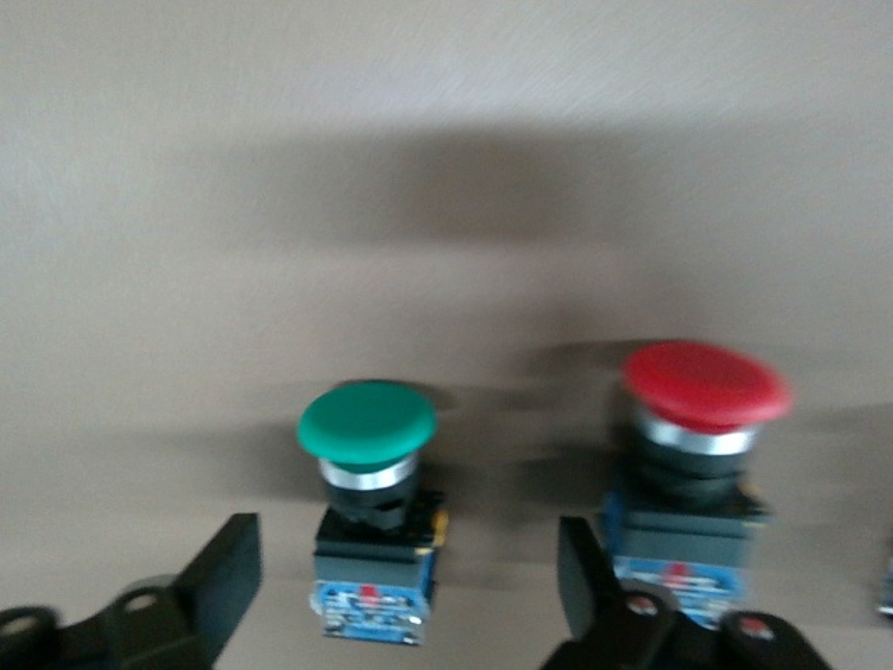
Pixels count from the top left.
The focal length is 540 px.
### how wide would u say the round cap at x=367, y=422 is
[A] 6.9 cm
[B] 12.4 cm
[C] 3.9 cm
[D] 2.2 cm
[C] 3.9 cm

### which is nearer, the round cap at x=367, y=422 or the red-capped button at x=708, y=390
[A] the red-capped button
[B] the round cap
[A] the red-capped button

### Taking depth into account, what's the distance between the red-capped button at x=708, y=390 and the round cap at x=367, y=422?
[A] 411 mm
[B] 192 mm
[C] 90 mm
[C] 90 mm

